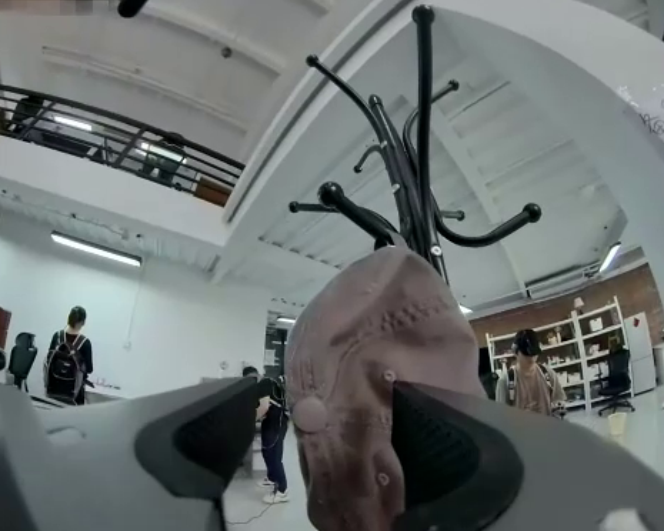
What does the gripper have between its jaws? A dusty pink-brown cap
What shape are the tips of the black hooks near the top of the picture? Rounded, like small balls
Tell me how far into the scene the point at (293, 274) sits, measured from the camera. around 9.8 ft
I'd like the distance from the camera to the point at (213, 199). around 7.3 ft
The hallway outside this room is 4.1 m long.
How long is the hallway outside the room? The hallway outside the room is 4.1 m long.
Work out how far the coat stand at (420, 129) is from the camera's viewpoint. around 0.7 ft
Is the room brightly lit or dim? Brightly lit
How far from the camera would you say the point at (224, 237) is? around 6.6 ft
